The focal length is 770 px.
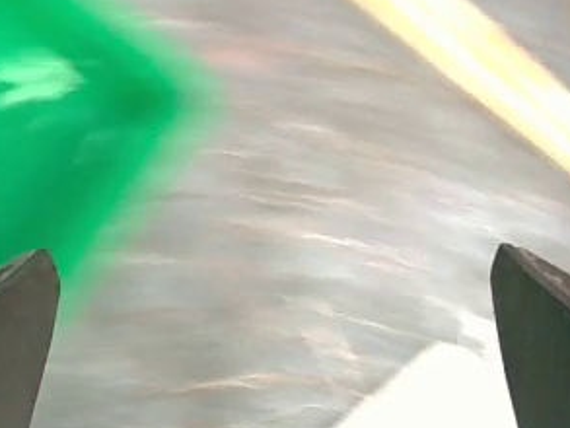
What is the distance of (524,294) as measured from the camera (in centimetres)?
13.1

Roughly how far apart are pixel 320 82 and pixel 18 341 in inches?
13.57

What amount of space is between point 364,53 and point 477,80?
0.260 feet

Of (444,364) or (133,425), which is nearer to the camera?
(133,425)

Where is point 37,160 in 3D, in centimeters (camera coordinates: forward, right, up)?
(35.4, -11.5, 2.5)

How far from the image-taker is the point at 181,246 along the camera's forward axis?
38.5 cm

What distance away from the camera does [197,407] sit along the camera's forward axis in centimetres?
37.1

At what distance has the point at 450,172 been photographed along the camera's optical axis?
489 mm

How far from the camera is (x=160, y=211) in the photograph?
1.258 feet

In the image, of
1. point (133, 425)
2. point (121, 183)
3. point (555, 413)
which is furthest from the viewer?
point (133, 425)

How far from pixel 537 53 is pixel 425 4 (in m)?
0.15

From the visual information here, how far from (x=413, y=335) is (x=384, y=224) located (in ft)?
0.22

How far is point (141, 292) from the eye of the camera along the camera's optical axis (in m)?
0.37

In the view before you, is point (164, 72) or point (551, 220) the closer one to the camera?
point (164, 72)

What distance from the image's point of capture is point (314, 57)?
17.94 inches

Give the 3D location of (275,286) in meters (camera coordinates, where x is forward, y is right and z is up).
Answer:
(0.407, -0.005, -0.038)

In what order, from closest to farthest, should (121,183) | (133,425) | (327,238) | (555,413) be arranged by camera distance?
(555,413), (121,183), (133,425), (327,238)

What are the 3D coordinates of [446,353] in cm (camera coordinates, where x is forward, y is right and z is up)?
(45.1, 9.4, -8.1)

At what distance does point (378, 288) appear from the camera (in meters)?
0.44

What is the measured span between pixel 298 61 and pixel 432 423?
216 mm

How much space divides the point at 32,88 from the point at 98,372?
0.14 metres

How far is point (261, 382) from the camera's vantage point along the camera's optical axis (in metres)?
0.39

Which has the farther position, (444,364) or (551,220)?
(551,220)
